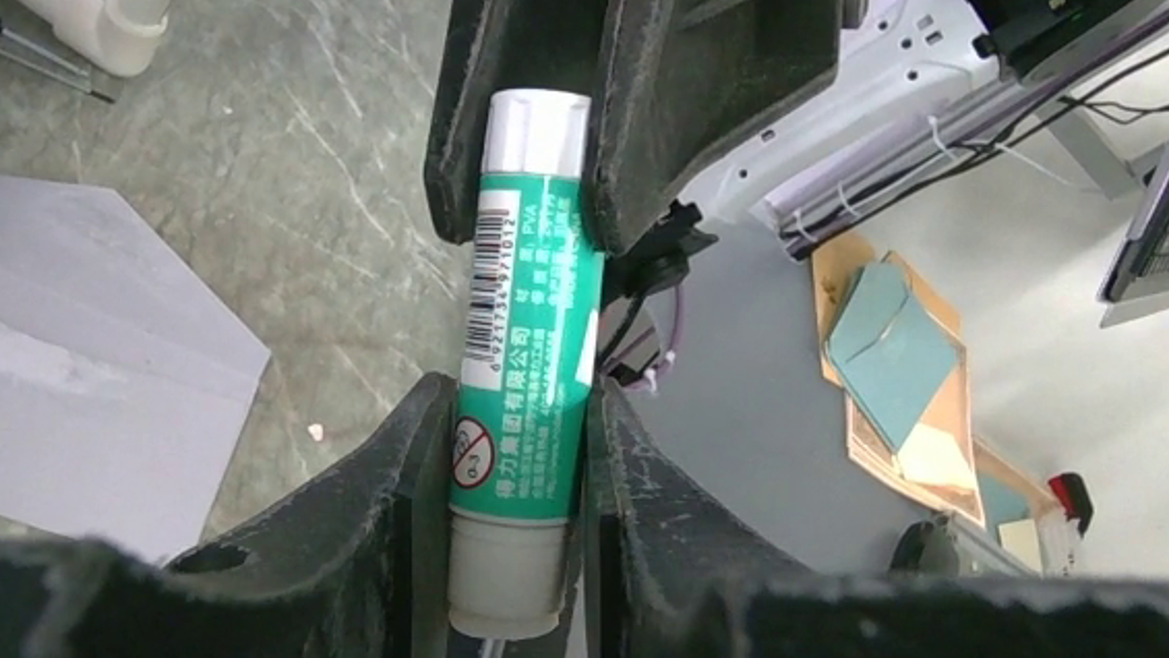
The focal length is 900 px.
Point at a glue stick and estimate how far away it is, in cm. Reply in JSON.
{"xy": [536, 263], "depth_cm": 12.5}
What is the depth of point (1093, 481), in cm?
150.6
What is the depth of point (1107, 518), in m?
1.569
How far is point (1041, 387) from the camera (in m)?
1.348
